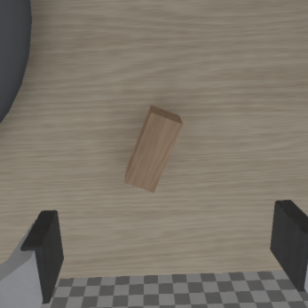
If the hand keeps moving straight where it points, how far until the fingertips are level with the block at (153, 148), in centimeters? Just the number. 8.1
